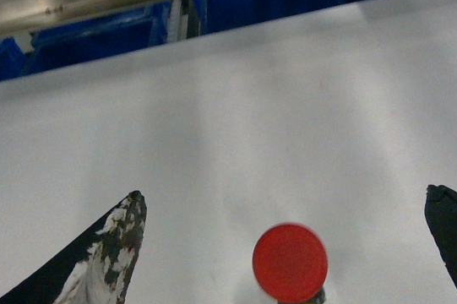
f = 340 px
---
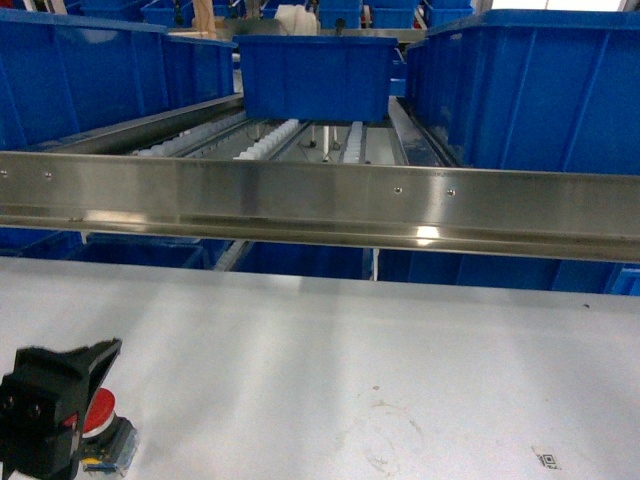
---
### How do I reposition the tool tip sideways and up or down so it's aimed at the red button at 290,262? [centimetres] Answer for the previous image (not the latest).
Shift 0.8cm right and 7.6cm down.

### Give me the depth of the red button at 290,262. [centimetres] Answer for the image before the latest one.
The red button at 290,262 sits about 17.1cm away.

